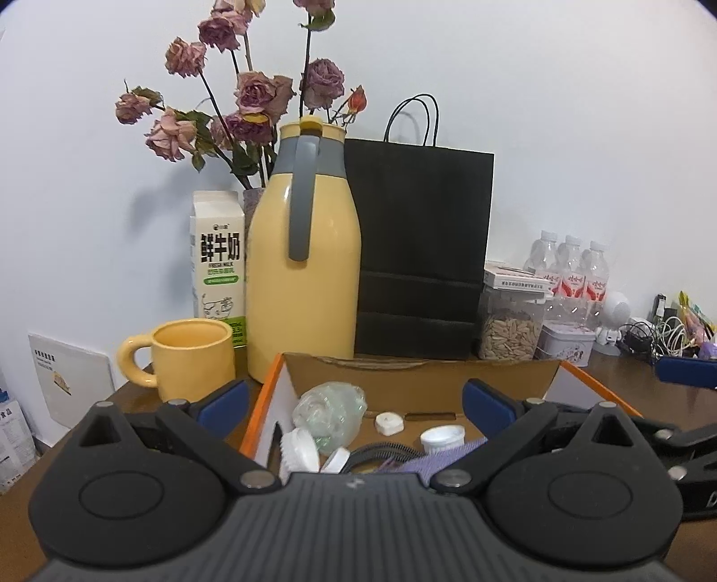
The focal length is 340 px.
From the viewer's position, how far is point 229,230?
0.436m

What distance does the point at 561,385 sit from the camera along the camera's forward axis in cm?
33.0

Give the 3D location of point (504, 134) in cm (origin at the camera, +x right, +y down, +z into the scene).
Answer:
(27.9, -31.2, 53.1)

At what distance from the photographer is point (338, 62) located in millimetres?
508

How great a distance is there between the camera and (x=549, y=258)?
558 mm

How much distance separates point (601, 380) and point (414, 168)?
46.5 cm

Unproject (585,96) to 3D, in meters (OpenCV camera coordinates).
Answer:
(0.489, -0.436, 0.490)

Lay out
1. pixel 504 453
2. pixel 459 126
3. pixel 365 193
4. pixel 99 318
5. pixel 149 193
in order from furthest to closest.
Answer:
pixel 99 318 → pixel 149 193 → pixel 459 126 → pixel 365 193 → pixel 504 453

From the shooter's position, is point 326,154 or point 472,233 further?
point 472,233

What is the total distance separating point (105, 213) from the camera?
1.951ft

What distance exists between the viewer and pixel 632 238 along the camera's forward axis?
56.3cm

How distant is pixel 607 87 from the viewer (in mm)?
476

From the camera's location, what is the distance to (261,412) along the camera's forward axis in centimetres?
21.5

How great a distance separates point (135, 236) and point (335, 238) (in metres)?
0.530

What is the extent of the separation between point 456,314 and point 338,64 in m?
0.496

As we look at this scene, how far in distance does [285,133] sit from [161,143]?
164mm

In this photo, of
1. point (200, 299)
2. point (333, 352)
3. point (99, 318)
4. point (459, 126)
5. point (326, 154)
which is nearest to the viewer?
point (326, 154)

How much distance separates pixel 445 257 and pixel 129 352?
43.7 centimetres

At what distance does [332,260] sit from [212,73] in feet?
1.692

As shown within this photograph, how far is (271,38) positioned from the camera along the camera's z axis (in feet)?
1.621

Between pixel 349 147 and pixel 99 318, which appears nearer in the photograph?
pixel 349 147

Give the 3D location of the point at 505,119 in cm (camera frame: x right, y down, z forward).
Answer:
(28.3, -34.2, 52.3)
